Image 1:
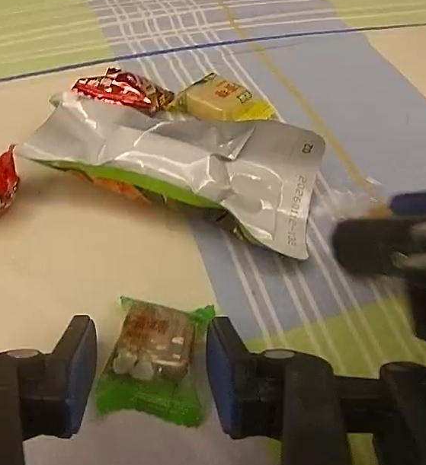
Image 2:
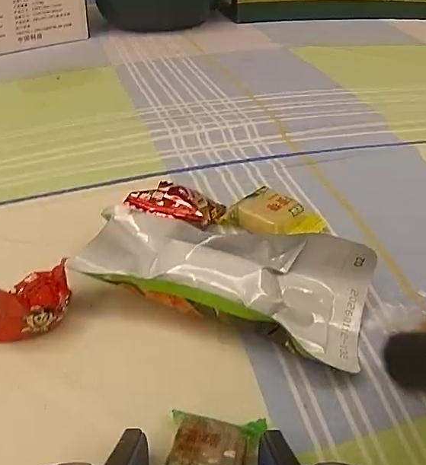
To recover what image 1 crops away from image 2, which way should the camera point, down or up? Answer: Up
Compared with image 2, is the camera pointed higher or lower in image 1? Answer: Lower
